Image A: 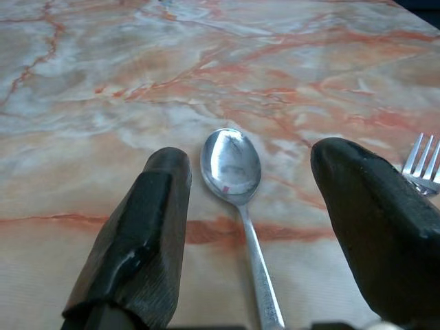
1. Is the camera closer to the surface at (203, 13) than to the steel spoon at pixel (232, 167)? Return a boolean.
False
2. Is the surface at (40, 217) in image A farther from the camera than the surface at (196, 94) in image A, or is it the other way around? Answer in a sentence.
Out of the surface at (40, 217) in image A and the surface at (196, 94) in image A, the one further from the camera is the surface at (196, 94) in image A.
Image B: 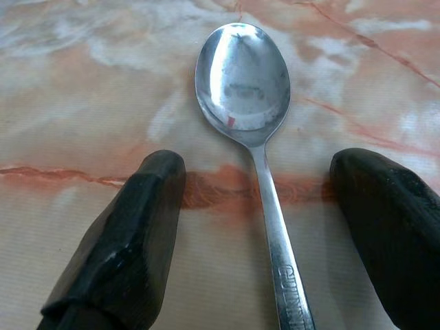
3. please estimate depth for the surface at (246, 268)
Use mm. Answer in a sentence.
Seen from the camera, the surface at (246, 268) lies at a depth of 89 mm.
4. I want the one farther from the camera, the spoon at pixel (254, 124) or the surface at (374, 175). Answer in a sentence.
Ranking the spoon at pixel (254, 124) and the surface at (374, 175) by depth, the farther comes out as the spoon at pixel (254, 124).
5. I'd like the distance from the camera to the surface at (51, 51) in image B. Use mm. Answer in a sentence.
The surface at (51, 51) in image B is at a depth of 170 mm.
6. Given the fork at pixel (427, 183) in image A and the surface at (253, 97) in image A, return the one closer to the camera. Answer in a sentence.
Measured from the camera, the closer of the fork at pixel (427, 183) in image A and the surface at (253, 97) in image A is the fork at pixel (427, 183) in image A.
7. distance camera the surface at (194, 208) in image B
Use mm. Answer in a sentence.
The surface at (194, 208) in image B lies at roughly 103 mm from the camera.
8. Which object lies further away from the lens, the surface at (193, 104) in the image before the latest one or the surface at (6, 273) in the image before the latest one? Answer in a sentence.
From the camera's viewpoint, the farther of the surface at (193, 104) in the image before the latest one and the surface at (6, 273) in the image before the latest one is the surface at (193, 104) in the image before the latest one.
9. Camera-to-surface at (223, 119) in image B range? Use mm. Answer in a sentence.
The range from the camera to the surface at (223, 119) in image B is 117 mm.
